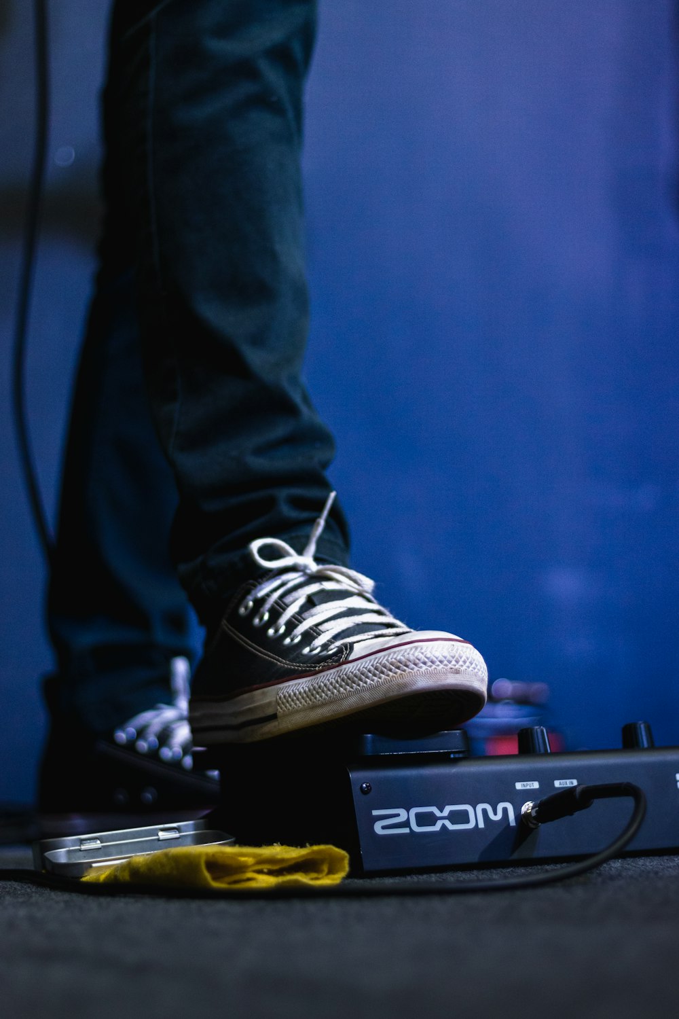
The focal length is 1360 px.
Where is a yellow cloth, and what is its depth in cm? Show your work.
Location: (230, 866)
Edge pixels: (81, 878), (348, 864)
Span in the image = √((348 − 81)² + (878 − 864)²) = 267 px
Real span ≈ 18.9 cm
Distance from the camera = focal length × real span ÷ span in the image = 1360 × 18.9 ÷ 267 = 96.3 cm
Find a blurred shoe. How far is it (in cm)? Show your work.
Location: (127, 762)
Edge pixels: (40, 782), (193, 748)
Span in the image = √((193 − 40)² + (782 − 748)²) = 157 px
Real span ≈ 17.2 cm
Distance from the camera = focal length × real span ÷ span in the image = 1360 × 17.2 ÷ 157 = 149.0 cm
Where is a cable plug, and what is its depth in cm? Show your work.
Location: (557, 806)
Edge pixels: (521, 818), (591, 793)
Span in the image = √((591 − 521)² + (818 − 793)²) = 74 px
Real span ≈ 5.4 cm
Distance from the camera = focal length × real span ÷ span in the image = 1360 × 5.4 ÷ 74 = 99.2 cm
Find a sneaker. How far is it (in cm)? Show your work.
Location: (326, 657)
Edge pixels: (208, 647), (487, 674)
Span in the image = √((487 − 208)² + (674 − 647)²) = 280 px
Real span ≈ 22.8 cm
Distance from the camera = focal length × real span ÷ span in the image = 1360 × 22.8 ÷ 280 = 110.7 cm
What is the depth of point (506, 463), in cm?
204.3
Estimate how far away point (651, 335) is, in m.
2.07
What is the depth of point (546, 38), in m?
2.15
